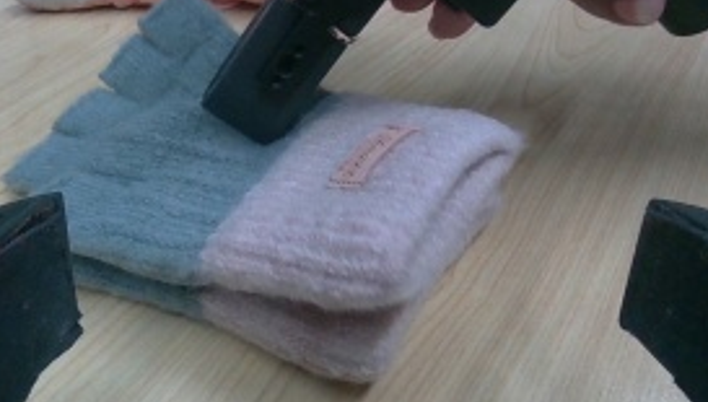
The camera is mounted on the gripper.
1. The spot at (22, 110) farther than the spot at (255, 385) by? Tell me briefly.
Just about 9.7 centimetres.
2. depth check: the spot at (255, 125) beyond the spot at (6, 92)? (Y/N)
N
3. Report the depth value at the spot at (628, 167). Tell me briefly.
It's 20.2 centimetres away.
4. How far off is the spot at (276, 185) from whoever took this picture? Tell me briefly.
Its depth is about 14.8 centimetres.
5. the depth at the spot at (649, 149)? Tell me briefly.
Maybe 20.9 centimetres.
6. Please compute the straight-line distance between the spot at (649, 149) and the spot at (255, 385). Tell me briefly.
They're about 16.0 centimetres apart.
